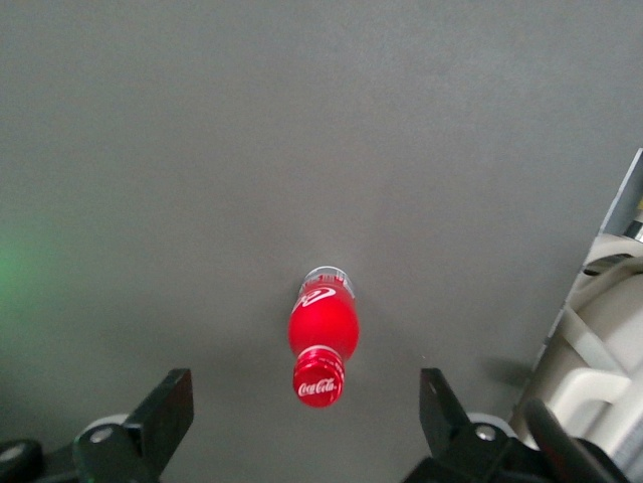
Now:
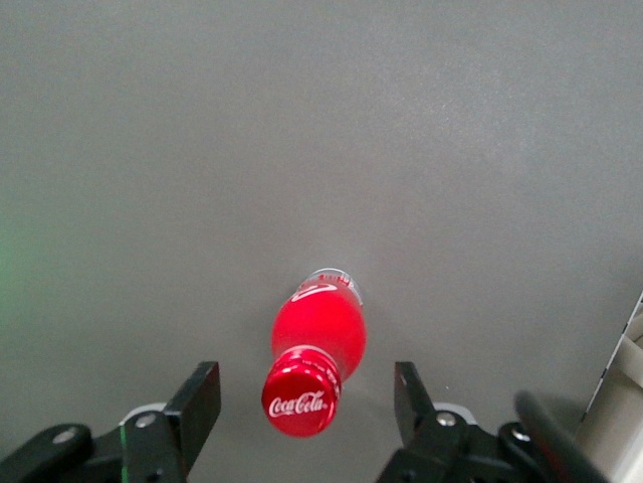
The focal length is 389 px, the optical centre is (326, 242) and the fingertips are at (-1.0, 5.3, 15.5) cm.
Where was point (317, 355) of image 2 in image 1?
[328, 353]
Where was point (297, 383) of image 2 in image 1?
[316, 374]
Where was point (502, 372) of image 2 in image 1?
[468, 344]
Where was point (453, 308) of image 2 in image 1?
[428, 295]
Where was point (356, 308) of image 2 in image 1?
[351, 306]
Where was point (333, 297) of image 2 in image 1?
[334, 301]
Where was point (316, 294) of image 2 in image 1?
[322, 300]
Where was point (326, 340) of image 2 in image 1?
[332, 339]
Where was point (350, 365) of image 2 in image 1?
[349, 351]
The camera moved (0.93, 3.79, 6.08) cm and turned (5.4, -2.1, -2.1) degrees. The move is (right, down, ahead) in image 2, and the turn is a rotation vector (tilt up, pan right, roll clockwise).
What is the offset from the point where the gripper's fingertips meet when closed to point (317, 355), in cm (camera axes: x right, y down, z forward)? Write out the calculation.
Same point in image 1: (328, 353)
Lens distortion: small
With the camera's turn undone = (328, 353) rotated by (-5.4, 2.1, 2.1) degrees = (338, 394)
Shift in y = 394 - 355 = 39 px
Pixels from centre = 394 - 242 = 152 px
Depth = (focal length · move down - pixels from centre · move ahead) / shift = (389 · 3.79 - 152 · 6.08) / 39 = (1474.31 - 924.16) / 39 = 550.15 / 39 = 14.1 cm
Right of the camera = (x - centre x) · depth / focal length = (317 - 326) · 14.1 / 389 = -0.3 cm
Down from the camera = (y - centre y) · depth / focal length = (355 - 242) · 14.1 / 389 = 4.1 cm
From the fingertips = (right, down, depth) - fingertips = (-0.3, 4.1, 14.1) - (-1.0, 5.3, 15.5) = (0.7, -1.2, -1.4) cm
Between the fingers? maybe
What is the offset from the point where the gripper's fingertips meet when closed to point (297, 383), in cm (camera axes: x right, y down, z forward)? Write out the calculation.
Same point in image 1: (316, 374)
Lens distortion: small
With the camera's turn undone = (316, 374) rotated by (-5.4, 2.1, 2.1) degrees = (324, 416)
Shift in y = 416 - 383 = 33 px
Pixels from centre = 416 - 242 = 174 px
Depth = (focal length · move down - pixels from centre · move ahead) / shift = (389 · 3.79 - 174 · 6.08) / 33 = (1474.31 - 1057.92) / 33 = 416.39 / 33 = 12.6 cm
Right of the camera = (x - centre x) · depth / focal length = (297 - 326) · 12.6 / 389 = -0.9 cm
Down from the camera = (y - centre y) · depth / focal length = (383 - 242) · 12.6 / 389 = 4.6 cm
From the fingertips = (right, down, depth) - fingertips = (-0.9, 4.6, 12.6) - (-1.0, 5.3, 15.5) = (0.1, -0.7, -2.9) cm
Between the fingers? maybe
